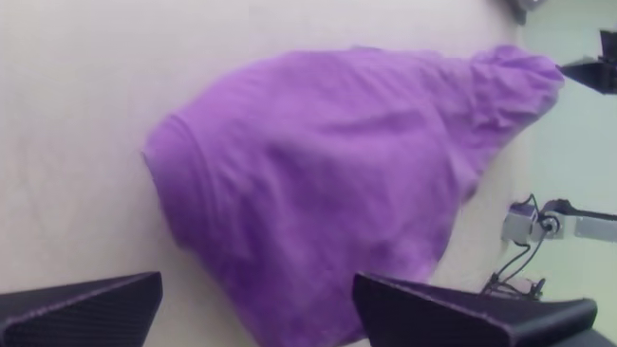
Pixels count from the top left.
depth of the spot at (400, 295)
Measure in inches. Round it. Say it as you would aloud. Three inches.
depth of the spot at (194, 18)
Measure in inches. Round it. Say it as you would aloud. Six inches.
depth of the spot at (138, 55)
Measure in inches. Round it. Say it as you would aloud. Five inches.
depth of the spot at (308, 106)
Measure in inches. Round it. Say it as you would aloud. Five inches.
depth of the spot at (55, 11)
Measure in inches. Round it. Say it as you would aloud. Four inches.
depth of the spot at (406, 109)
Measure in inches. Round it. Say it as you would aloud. Six inches.
